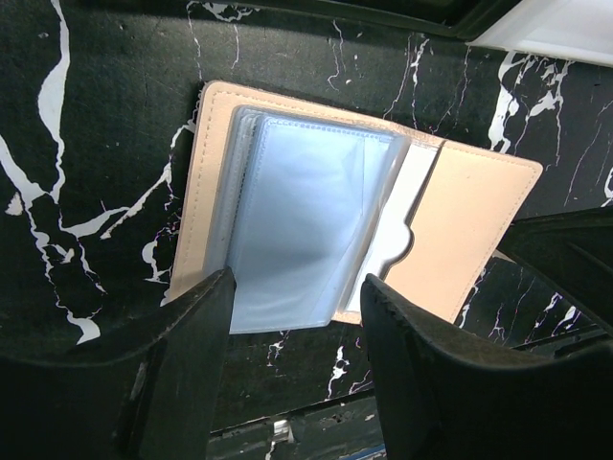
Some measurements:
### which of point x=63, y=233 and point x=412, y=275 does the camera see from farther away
Point x=412, y=275

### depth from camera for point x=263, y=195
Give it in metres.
0.143 m

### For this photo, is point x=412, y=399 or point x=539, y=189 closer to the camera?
Point x=412, y=399

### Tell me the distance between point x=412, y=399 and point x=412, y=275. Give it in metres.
0.120 m

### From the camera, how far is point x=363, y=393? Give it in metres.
0.253 m

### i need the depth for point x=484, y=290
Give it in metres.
0.256 m

